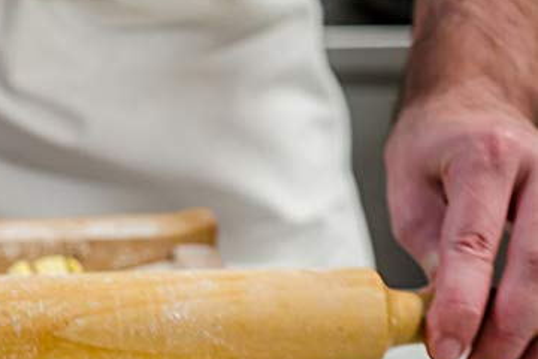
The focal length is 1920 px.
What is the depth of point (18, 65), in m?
1.115
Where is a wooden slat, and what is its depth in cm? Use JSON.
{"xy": [17, 243], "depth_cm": 105.3}
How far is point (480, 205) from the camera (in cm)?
90.3
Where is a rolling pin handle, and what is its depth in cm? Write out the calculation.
Pixel: (407, 316)
Edge pixels: (404, 343), (408, 290)
Span in the image = √((408 - 404)² + (343 - 290)²) = 53 px
Real span ≈ 2.5 cm
Distance from the camera = focal length · real span / span in the image = 1920 · 2.5 / 53 = 90.6 cm
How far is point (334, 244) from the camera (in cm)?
121.5
